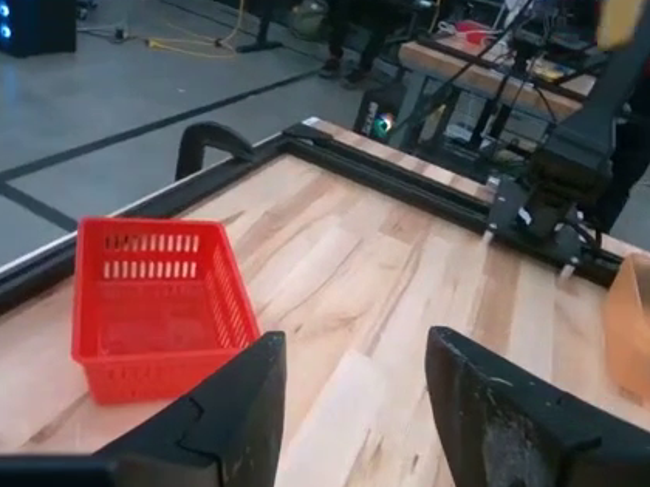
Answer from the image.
* **measured depth of pixel (321, 178):** 705 millimetres
* **camera proximity pixel (11, 364) vs pixel (265, 248):** pixel (11, 364)
* **pixel (140, 436) depth:** 59 millimetres
* **pixel (463, 314) distance to camera:** 516 millimetres
* **pixel (75, 391) depth:** 324 millimetres
